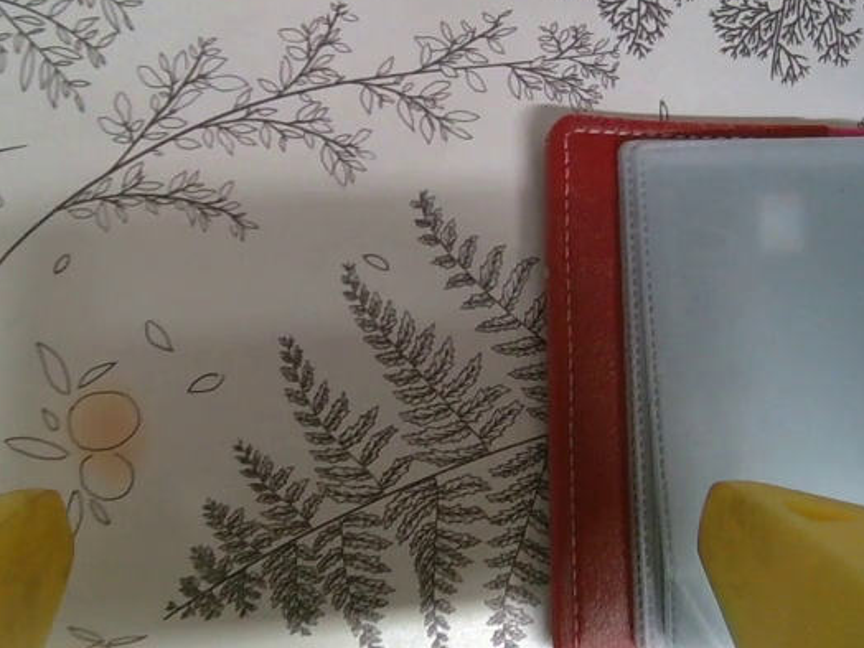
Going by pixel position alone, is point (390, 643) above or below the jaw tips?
below
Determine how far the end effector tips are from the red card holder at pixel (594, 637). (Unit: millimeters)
55 mm
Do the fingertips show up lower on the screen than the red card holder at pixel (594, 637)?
no
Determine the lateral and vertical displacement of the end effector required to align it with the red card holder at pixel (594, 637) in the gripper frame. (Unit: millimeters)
right 39 mm / down 39 mm
